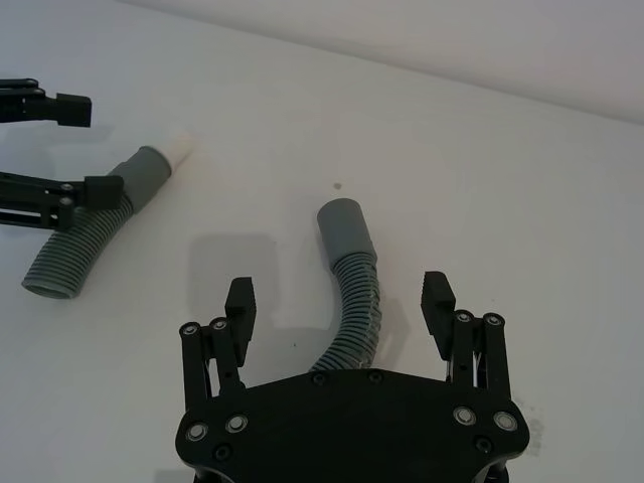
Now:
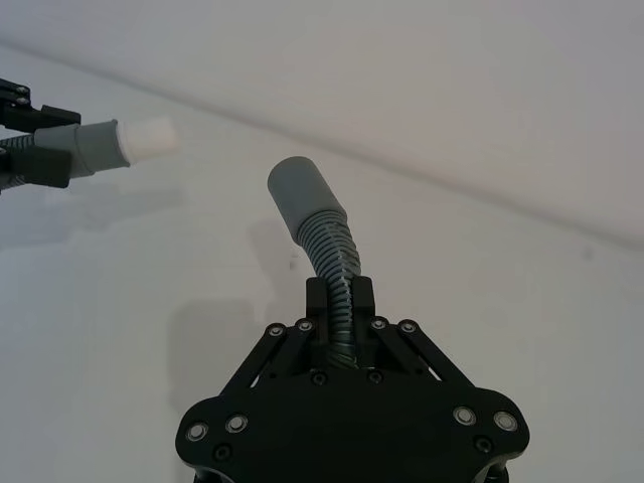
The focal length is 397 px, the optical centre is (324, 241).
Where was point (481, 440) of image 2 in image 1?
on the gripper
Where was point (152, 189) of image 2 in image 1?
[173, 117]
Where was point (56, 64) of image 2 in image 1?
out of view
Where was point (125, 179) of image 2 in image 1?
[142, 109]
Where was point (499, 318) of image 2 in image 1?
[565, 227]
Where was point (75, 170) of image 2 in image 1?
moved
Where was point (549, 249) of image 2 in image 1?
[615, 148]
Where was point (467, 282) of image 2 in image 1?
[527, 191]
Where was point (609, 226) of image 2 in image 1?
out of view
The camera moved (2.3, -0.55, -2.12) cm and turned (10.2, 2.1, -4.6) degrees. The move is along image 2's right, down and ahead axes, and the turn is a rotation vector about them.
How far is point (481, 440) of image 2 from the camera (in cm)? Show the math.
Same point in image 1: it moves with the camera, so can't triangulate
Estimated depth ≈ 9.5 cm
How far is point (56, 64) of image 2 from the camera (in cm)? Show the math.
Same point in image 1: out of view, so can't triangulate
Estimated depth ≈ 40.7 cm
